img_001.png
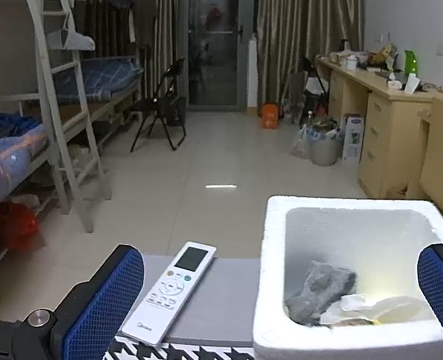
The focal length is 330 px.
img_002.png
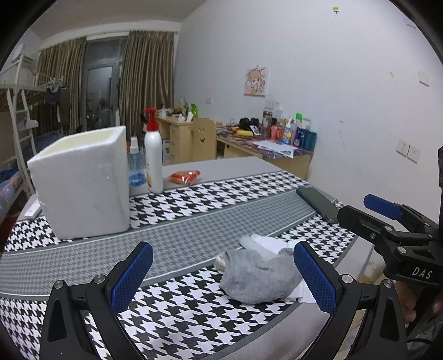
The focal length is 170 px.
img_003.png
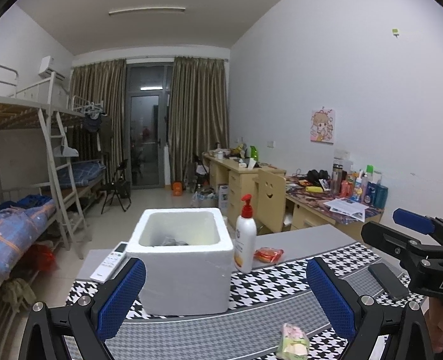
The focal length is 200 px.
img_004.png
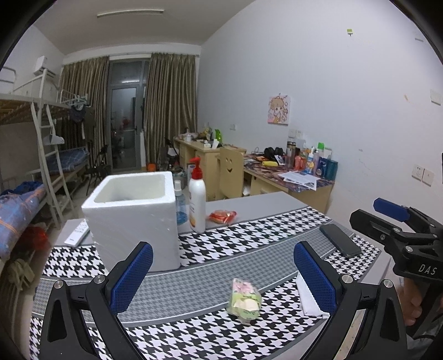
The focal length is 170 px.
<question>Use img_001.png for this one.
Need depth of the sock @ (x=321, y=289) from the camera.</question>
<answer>roughly 0.32 meters</answer>
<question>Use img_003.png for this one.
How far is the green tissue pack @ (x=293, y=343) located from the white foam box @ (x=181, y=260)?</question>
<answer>roughly 0.24 meters</answer>
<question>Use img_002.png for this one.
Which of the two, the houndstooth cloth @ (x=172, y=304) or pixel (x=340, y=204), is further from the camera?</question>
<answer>pixel (x=340, y=204)</answer>
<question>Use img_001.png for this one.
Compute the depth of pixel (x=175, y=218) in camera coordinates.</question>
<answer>roughly 1.94 meters</answer>
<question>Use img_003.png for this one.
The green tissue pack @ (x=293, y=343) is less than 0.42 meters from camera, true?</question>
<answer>yes</answer>
